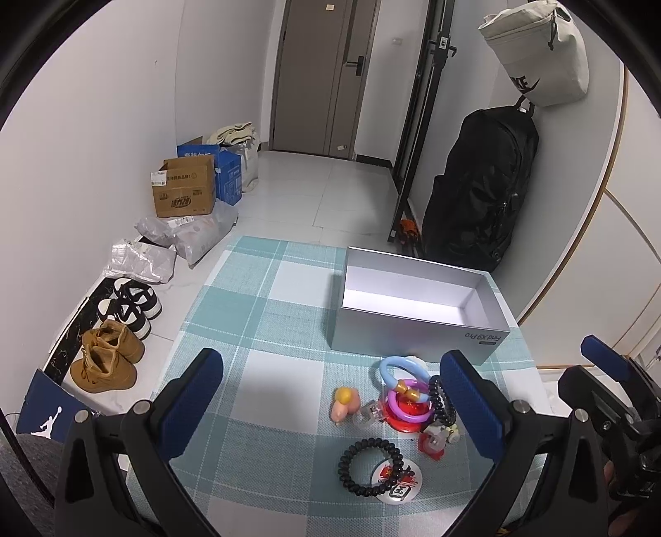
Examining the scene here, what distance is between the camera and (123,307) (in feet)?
2.05

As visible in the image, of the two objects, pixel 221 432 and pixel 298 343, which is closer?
pixel 221 432

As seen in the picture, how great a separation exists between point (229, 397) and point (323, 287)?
17.9cm

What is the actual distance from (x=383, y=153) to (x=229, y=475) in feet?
8.62

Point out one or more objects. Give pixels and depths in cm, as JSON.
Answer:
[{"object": "checked counter", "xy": [256, 313], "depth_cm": 27.4}, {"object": "round badge", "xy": [401, 485], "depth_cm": 14.9}]

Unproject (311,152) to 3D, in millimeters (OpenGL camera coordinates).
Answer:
(-186, 1310, -2333)

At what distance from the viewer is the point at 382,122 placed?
2046mm

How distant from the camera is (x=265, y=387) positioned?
8.29 inches

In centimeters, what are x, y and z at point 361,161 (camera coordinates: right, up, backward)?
(31.4, 121.5, -235.1)

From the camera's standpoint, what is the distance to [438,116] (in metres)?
1.02

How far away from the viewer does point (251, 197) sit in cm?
145.1

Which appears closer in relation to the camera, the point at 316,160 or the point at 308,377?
the point at 308,377

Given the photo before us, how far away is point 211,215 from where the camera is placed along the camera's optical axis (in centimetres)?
99.6

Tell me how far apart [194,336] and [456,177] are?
60.2cm

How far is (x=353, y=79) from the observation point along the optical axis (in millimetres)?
1788

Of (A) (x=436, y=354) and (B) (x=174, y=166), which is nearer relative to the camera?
(A) (x=436, y=354)

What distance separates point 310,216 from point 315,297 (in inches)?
43.94

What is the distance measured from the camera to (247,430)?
177mm
